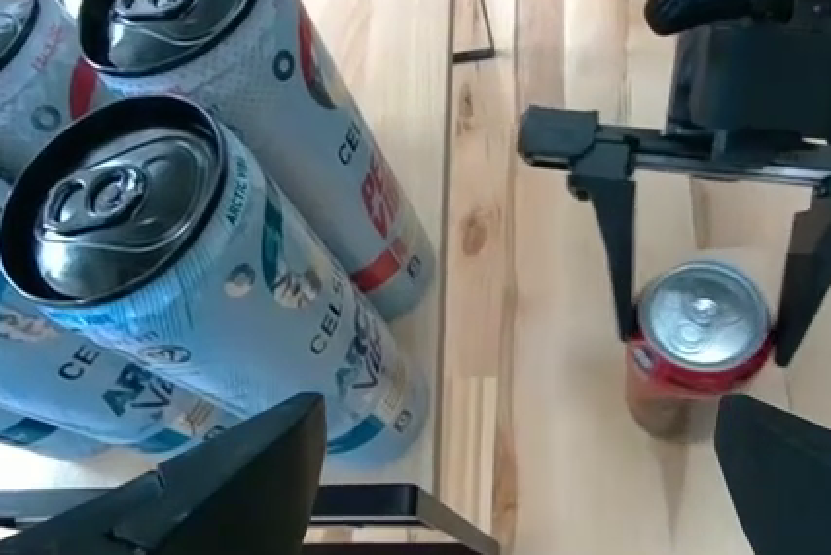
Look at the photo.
### What's the approach-axis offset to the cola can at (701, 351) from the fingertips, in cm?
14.2 cm

### Estimate the left/right move needed to align the gripper with the cola can at (701, 351). (in cm)
Right: 8.4 cm

